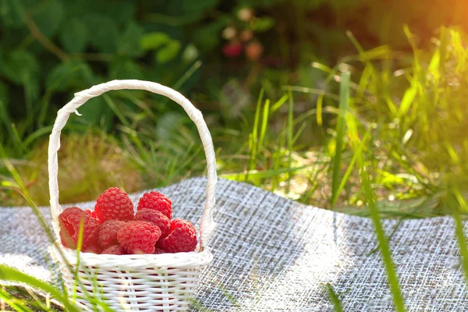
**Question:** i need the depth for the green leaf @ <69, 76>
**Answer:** 98.5 centimeters

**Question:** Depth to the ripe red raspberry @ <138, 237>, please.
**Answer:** 49.0 centimeters

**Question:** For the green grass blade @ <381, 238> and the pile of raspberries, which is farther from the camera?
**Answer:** The pile of raspberries

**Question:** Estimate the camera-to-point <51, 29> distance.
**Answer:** 99.0 centimeters

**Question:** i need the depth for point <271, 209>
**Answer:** 65.9 centimeters

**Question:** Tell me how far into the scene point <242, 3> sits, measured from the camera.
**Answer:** 111.6 centimeters

